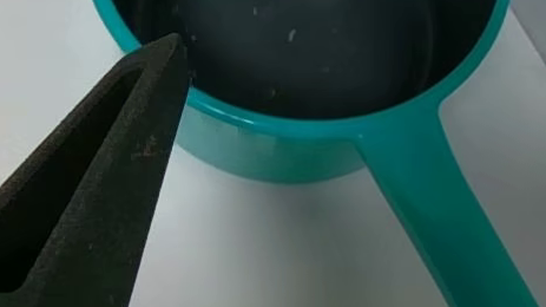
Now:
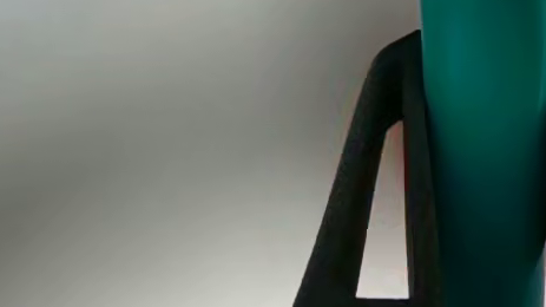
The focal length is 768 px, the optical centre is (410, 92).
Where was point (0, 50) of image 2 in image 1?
out of view
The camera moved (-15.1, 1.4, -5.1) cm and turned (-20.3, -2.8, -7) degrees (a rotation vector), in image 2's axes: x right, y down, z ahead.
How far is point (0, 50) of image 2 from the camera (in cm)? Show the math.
Match in image 1: out of view, so can't triangulate
Depth ≈ 23.4 cm
